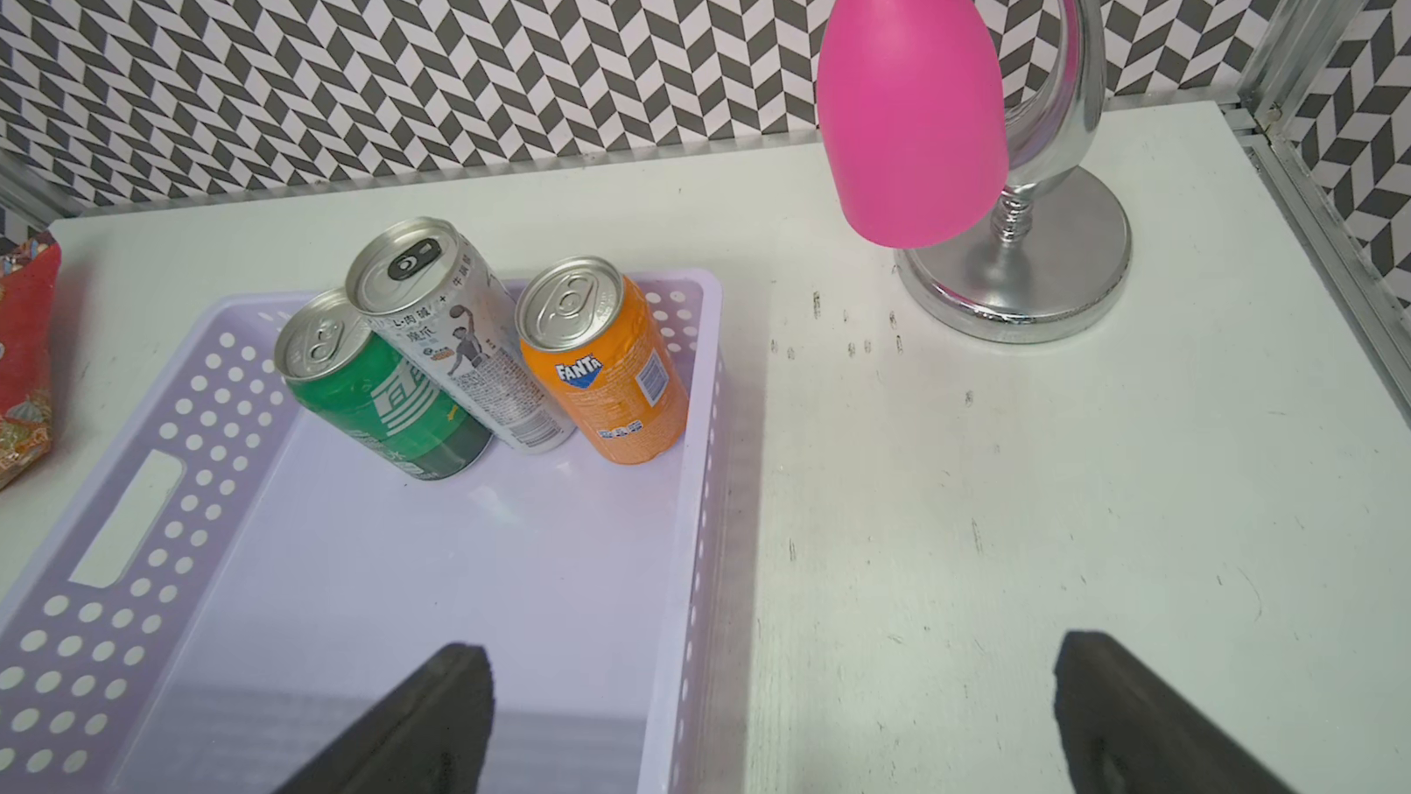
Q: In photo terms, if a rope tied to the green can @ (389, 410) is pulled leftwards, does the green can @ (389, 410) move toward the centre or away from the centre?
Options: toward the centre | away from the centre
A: away from the centre
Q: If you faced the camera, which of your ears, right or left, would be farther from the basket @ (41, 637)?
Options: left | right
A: left
